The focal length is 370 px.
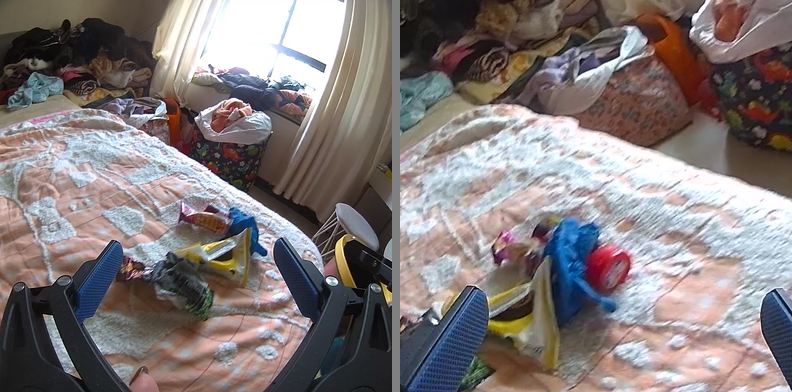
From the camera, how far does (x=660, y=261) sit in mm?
272

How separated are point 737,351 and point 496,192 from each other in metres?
0.33

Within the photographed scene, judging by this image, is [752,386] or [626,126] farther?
[626,126]

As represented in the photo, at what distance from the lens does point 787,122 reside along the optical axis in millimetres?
953

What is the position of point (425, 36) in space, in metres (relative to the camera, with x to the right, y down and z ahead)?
(-0.776, -0.702, 1.389)

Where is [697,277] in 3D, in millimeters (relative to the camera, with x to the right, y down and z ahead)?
(71, 58, 246)

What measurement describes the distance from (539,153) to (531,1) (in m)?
1.30

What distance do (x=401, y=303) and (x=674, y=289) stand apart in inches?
10.37

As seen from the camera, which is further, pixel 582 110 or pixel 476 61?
pixel 476 61

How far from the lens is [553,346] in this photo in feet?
0.74

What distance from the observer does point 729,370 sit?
0.18m

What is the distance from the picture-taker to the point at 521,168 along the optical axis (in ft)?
1.45

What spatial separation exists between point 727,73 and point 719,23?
158 mm

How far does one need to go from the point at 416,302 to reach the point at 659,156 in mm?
303

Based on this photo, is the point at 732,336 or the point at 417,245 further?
the point at 417,245

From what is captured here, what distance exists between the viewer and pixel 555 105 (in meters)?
1.31

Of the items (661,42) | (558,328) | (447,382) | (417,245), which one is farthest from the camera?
(661,42)

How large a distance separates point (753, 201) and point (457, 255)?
288 millimetres

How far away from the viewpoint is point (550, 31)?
1.52m

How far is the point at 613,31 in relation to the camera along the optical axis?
142.0 centimetres

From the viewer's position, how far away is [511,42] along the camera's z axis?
1.55m

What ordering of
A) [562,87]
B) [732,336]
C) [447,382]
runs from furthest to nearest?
[562,87]
[732,336]
[447,382]

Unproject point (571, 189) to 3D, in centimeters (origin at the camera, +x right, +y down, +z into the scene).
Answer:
(-2.4, -0.7, 36.4)
